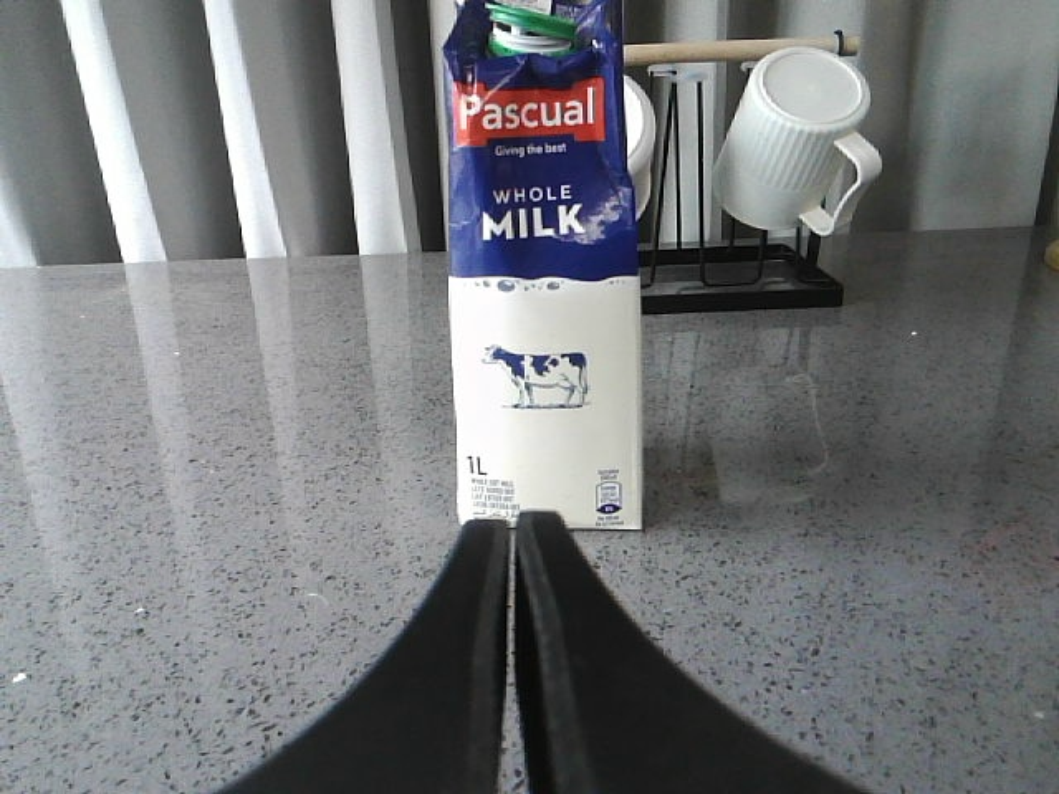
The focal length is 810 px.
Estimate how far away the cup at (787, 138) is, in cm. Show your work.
Actual size ≈ 10.0 cm
Edge pixels: (733, 117), (878, 173)
Size in the image = √((878 - 733)² + (173 - 117)²) = 155 px
Depth = focal length × actual size / size in the image = 810 × 10.0 / 155 = 52.3 cm
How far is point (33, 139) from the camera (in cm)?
75.3
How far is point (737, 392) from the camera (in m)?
0.451
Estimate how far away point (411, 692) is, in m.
0.070
